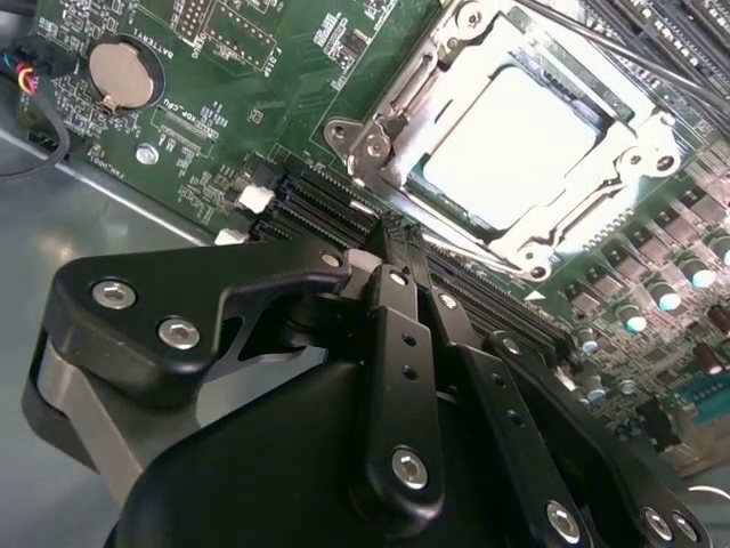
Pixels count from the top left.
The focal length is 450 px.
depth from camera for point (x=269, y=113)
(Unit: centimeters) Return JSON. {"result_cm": 15.0}
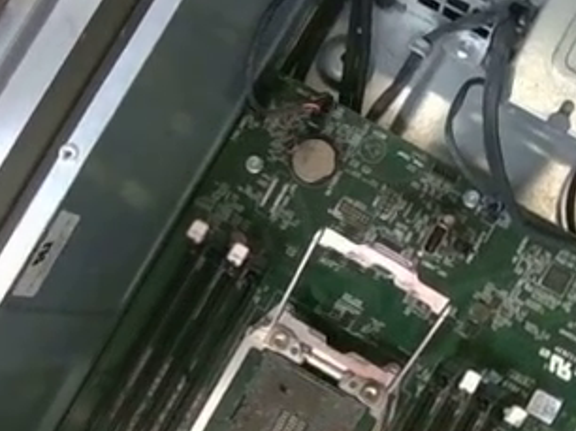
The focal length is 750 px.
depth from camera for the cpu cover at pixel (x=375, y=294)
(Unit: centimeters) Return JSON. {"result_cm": 33.7}
